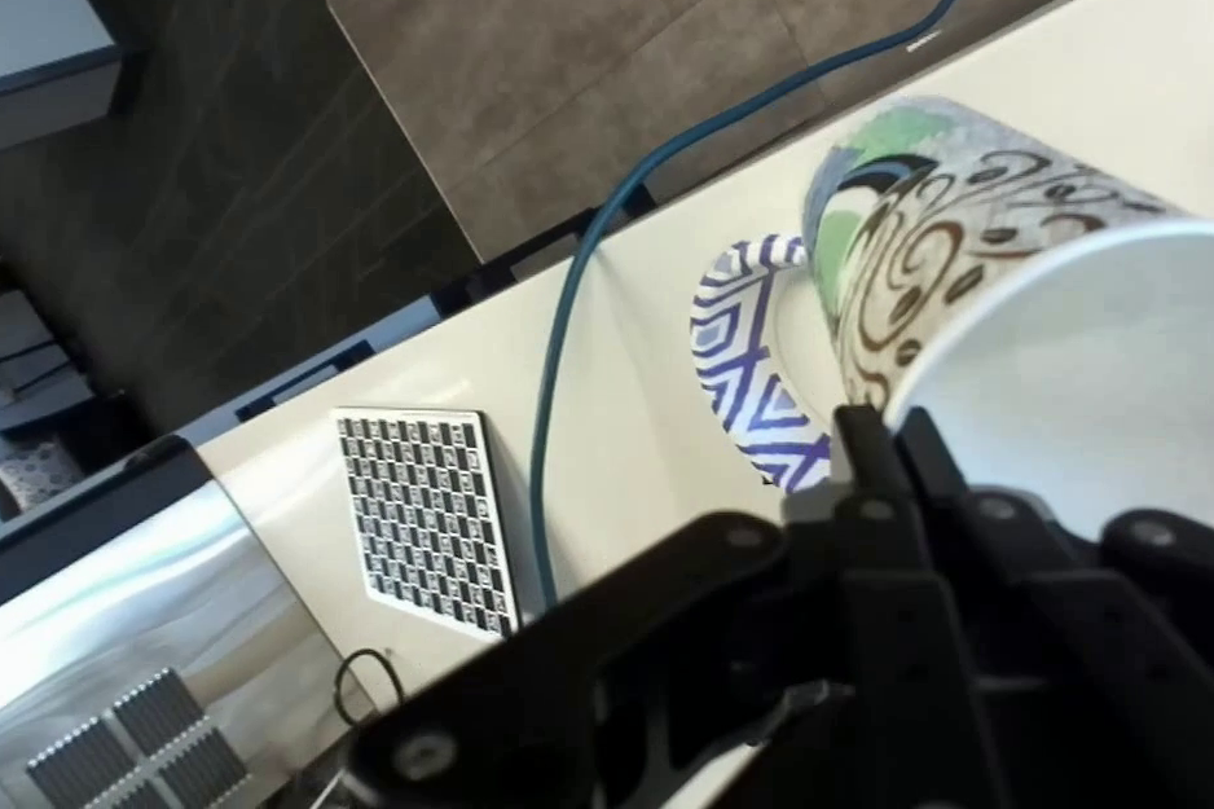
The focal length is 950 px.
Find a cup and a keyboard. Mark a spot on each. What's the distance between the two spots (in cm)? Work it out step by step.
Cup: pixel (1151, 369), depth ≈ 19.3 cm
Keyboard: pixel (427, 511), depth ≈ 88.3 cm
Difference across the image ≈ 38.7 cm
Depth difference = 88.3 − 19.3 = 69.0 cm
Total distance = √(difference across the image² + depth difference²) = √(38.7² + 69.0²) = 79.1 cm
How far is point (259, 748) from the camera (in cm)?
161.9
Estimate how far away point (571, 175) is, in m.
2.05
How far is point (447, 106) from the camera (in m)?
2.25
